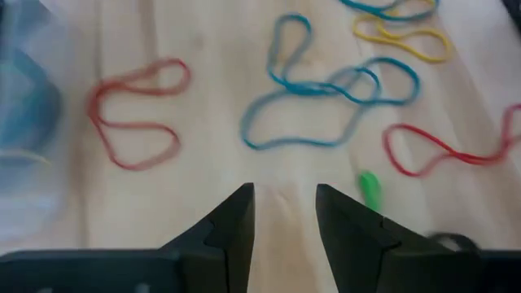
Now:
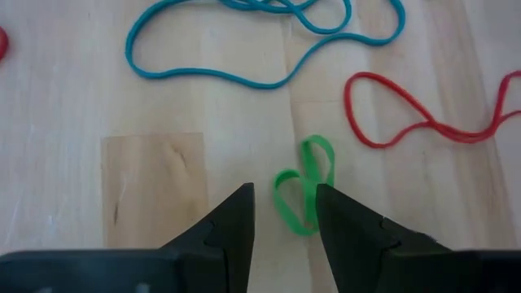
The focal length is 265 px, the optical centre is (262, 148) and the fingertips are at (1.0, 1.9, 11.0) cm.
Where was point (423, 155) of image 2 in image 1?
[453, 178]
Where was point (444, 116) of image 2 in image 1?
[462, 147]
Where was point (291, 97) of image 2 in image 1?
[348, 149]
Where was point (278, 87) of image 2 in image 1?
[339, 143]
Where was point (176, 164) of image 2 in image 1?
[282, 204]
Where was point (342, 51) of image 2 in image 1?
[378, 112]
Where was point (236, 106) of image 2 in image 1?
[314, 160]
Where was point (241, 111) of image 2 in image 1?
[317, 163]
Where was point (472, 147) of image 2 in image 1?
[491, 168]
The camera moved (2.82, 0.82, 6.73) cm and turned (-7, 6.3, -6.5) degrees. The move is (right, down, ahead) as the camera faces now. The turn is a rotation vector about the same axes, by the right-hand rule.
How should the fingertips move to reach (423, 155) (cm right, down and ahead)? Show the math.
Same point in image 1: (453, 178)
Lens distortion: small, but the shift is too small to rely on once the turn is undone
Depth ≈ 14.3 cm
Right of the camera = (x - centre x) × depth / focal length = (423 - 262) × 14.3 / 265 = 8.7 cm
Down from the camera = (y - centre y) × depth / focal length = (155 - 148) × 14.3 / 265 = 0.4 cm
From the fingertips = (right, down, depth) - fingertips = (8.7, 0.4, 14.3) - (1.0, 1.9, 11.0) = (7.7, -1.5, 3.3) cm
Between the fingers? no
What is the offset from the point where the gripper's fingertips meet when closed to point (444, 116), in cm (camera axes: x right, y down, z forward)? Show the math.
Same point in image 1: (462, 147)
Lens distortion: small
Without the rotation = (462, 147) rotated by (7, -6.3, 6.5) degrees = (421, 135)
Parallax in x = 421 - 444 = -23 px
Pixels from centre = 421 - 262 = 159 px
Depth = (focal length × move right - pixels from centre × move ahead) / parallax = (265 × 2.82 - 159 × 6.73) / (-23) = (747.3 - 1070.07) / (-23) = -322.77 / (-23) = 14.0 cm
Right of the camera ≈ 9.8 cm
Down from the camera ≈ -1.7 cm
From the fingertips = (right, down, depth) - fingertips = (9.8, -1.7, 14.0) - (1.0, 1.9, 11.0) = (8.8, -3.6, 3.0) cm
Between the fingers? no
